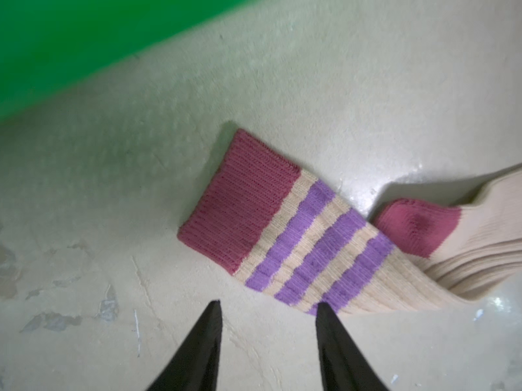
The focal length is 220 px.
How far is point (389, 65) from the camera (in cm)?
11.0
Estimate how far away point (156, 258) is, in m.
0.13
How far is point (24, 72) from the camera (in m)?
0.10
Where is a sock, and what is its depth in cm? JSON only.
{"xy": [269, 223], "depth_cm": 13.1}
